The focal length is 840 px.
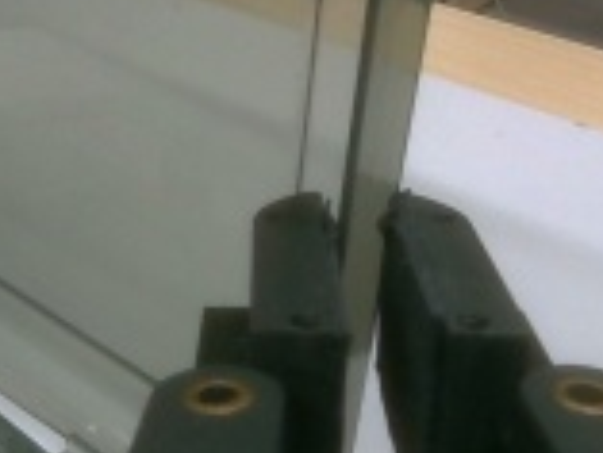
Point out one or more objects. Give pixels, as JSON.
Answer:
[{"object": "upright clear lid", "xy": [40, 109]}]

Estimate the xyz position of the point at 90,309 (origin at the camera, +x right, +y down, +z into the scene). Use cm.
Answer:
(-4.8, 1.9, 18.9)

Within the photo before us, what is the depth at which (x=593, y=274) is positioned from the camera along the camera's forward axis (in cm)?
23.3

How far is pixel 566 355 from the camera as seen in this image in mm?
211

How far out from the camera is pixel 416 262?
89mm

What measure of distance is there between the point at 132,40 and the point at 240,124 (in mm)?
29

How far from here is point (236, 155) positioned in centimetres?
14.3

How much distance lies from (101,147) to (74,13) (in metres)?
0.027

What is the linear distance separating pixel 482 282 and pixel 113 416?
4.57 inches

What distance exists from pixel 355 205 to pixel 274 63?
3.5cm

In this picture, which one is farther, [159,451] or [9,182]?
[9,182]

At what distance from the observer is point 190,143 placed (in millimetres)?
152

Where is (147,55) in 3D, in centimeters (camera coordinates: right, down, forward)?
(-2.8, -3.1, 14.9)

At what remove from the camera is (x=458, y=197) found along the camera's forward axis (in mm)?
261

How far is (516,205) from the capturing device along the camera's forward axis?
0.258 meters

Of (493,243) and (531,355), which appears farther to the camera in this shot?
(493,243)

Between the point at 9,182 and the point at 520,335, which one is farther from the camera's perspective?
the point at 9,182

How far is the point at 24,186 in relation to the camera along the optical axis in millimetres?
186
